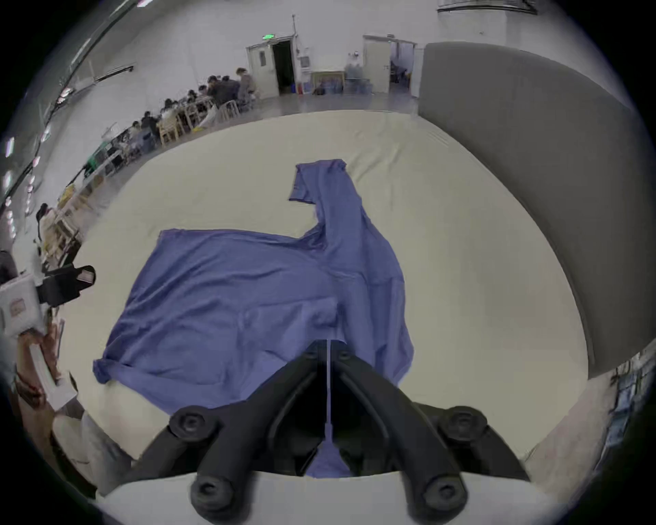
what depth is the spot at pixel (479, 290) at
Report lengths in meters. 0.254 meters
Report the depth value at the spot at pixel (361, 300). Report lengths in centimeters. 24.9 centimeters
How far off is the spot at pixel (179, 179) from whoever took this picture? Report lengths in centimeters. 54.3 centimeters
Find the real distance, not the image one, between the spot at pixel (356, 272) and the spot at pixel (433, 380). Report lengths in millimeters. 180 millimeters
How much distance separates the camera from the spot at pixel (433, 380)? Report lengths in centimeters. 19.2 centimeters
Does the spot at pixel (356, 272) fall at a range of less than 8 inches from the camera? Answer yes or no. No
